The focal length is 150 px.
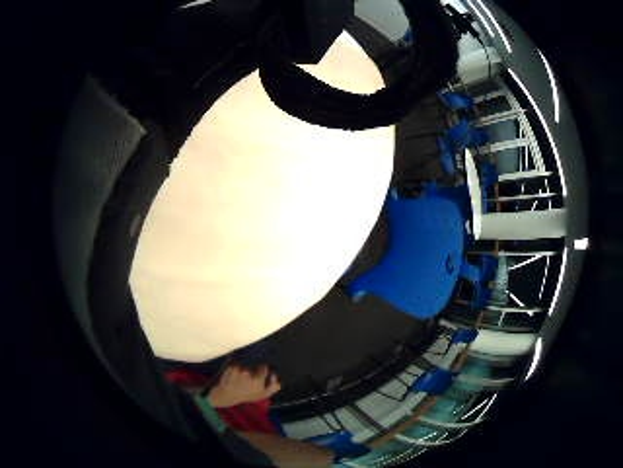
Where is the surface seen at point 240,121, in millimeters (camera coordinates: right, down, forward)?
(-108, -147, 165)

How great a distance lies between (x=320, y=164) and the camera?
22.7 cm

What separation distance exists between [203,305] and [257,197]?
0.17 meters

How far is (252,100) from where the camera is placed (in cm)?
16.9

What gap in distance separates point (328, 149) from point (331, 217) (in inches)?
4.60

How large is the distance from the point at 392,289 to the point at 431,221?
0.967 ft

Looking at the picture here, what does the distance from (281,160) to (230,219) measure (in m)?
0.11

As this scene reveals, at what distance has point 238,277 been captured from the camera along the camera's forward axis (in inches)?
6.86

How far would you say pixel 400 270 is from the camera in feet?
1.57

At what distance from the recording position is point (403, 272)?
0.46 metres

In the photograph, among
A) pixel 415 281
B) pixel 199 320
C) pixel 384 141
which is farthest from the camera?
pixel 415 281

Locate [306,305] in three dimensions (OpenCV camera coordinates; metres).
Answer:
(-0.016, 0.128, 0.218)

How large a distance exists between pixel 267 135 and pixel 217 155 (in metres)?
0.08

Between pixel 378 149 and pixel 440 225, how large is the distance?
38.5cm

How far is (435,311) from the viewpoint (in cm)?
33.5

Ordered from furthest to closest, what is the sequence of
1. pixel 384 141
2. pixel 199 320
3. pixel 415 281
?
pixel 415 281, pixel 384 141, pixel 199 320

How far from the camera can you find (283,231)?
204mm

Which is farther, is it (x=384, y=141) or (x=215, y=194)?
(x=384, y=141)

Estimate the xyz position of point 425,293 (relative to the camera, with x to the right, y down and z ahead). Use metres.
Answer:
(0.347, 0.218, 0.371)

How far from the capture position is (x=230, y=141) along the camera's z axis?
0.535ft

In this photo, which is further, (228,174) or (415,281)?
(415,281)

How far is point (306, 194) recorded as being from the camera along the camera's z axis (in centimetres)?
21.9
